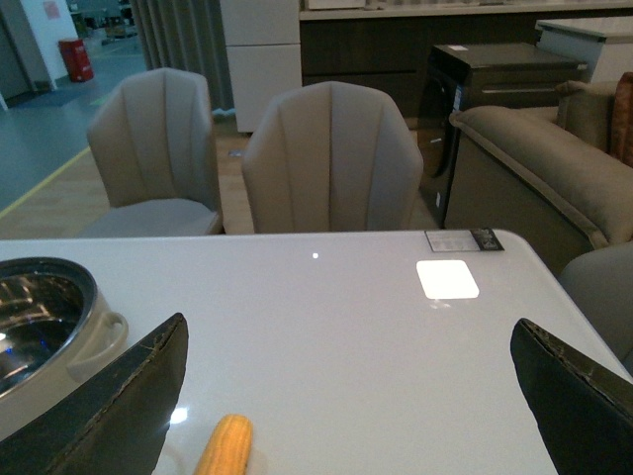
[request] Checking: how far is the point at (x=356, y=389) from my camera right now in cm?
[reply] 50.0 cm from the camera.
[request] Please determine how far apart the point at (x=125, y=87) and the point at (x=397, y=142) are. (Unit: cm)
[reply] My estimate is 94.9 cm.
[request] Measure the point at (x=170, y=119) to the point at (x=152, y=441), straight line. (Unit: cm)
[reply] Looks like 141.8 cm.
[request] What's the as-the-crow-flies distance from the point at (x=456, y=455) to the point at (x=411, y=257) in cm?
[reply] Around 37.7 cm, point to point.
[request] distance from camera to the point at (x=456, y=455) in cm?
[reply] Close to 42.8 cm.
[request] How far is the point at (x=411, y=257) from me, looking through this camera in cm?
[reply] I'd say 74.3 cm.
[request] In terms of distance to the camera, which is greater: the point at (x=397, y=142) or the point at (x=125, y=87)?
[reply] The point at (x=125, y=87), it's more distant.
